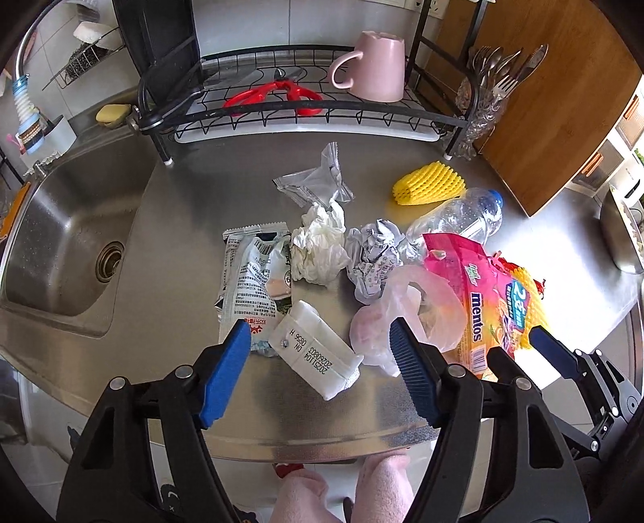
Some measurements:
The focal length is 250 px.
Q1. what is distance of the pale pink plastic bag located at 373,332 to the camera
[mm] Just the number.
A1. 161

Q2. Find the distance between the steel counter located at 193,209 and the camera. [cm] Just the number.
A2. 24.6

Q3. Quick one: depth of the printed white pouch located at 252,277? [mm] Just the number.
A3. 183

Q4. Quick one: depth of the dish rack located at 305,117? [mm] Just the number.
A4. 262

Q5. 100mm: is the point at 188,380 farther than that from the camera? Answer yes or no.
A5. no

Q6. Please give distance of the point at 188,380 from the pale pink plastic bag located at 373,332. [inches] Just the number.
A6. 4.9

